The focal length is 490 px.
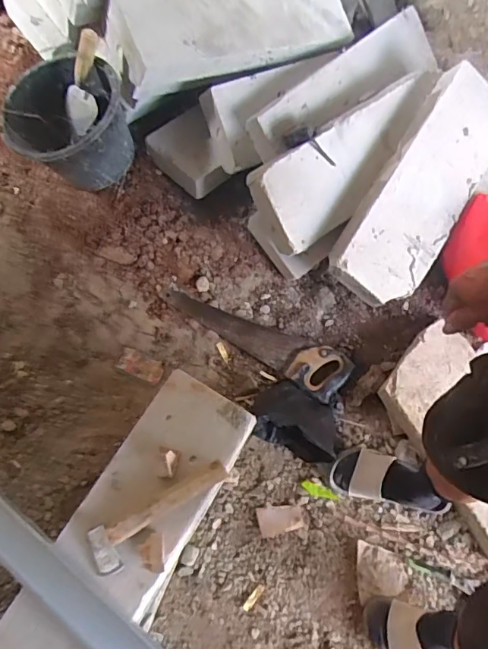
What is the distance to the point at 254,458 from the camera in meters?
1.160

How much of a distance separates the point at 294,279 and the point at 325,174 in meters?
0.285

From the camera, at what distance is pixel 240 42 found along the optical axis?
1103 millimetres

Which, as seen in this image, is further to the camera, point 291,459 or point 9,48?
point 9,48

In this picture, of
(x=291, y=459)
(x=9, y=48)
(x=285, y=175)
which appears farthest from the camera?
(x=9, y=48)

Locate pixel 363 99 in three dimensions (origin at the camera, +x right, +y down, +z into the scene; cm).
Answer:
(28.9, -54.5, 117.0)

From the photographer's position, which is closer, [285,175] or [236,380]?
[285,175]

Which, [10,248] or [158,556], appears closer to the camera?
[158,556]

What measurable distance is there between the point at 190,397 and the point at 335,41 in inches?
37.35

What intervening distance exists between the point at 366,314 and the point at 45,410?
826 millimetres

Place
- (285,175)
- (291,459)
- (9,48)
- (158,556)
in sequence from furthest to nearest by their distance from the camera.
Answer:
(9,48) > (291,459) > (285,175) > (158,556)

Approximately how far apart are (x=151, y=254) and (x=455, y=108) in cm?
79.3

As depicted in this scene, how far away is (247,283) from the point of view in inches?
49.37

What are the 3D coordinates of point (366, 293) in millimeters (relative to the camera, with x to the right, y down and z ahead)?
(275, -71, 1086)

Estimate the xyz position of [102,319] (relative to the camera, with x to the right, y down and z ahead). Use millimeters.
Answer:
(-363, -13, 1241)

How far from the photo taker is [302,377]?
118.6cm

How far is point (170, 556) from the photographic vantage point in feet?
2.893

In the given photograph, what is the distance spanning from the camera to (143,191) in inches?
47.89

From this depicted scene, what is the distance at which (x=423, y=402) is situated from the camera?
1.108 meters

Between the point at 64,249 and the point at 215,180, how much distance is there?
422 mm

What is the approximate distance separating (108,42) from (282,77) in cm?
41.4

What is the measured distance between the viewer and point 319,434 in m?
1.057

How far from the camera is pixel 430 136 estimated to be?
107.6 cm
